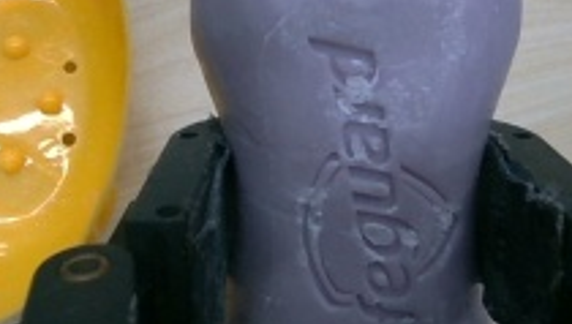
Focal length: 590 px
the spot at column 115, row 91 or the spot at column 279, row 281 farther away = The spot at column 115, row 91.
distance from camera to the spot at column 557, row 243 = 7.2 cm.
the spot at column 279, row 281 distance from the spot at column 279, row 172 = 1.5 cm.
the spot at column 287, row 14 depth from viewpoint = 7.6 cm.
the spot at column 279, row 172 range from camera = 8.1 cm.
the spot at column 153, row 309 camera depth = 7.4 cm.
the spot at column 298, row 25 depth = 7.6 cm.
